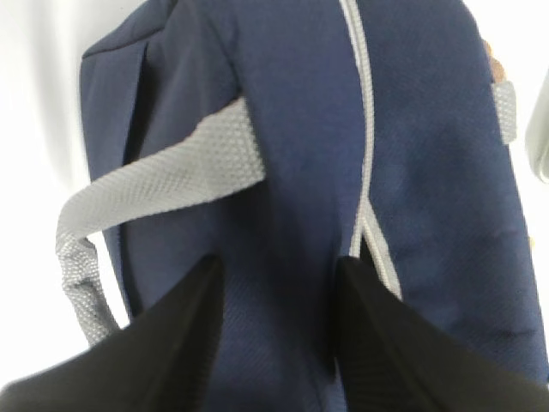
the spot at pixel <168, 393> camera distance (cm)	6.3
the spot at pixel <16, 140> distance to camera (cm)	30.0
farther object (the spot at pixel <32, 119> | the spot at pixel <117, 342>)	spot at pixel <32, 119>
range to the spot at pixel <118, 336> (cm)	7.5
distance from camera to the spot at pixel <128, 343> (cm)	7.2
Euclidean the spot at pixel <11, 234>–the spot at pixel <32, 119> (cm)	8.3
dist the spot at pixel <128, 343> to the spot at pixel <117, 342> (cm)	0.2
